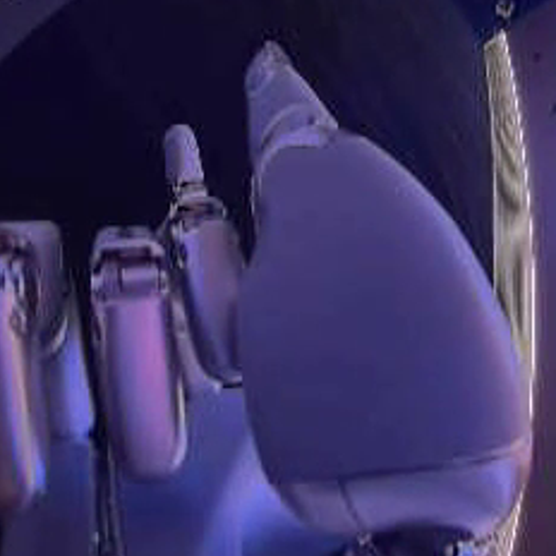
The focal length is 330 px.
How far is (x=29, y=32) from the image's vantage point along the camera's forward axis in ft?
0.771

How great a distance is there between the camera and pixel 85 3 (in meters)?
0.281

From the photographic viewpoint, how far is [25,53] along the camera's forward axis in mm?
239

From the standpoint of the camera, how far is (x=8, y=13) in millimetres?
184

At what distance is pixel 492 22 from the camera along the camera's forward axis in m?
1.919
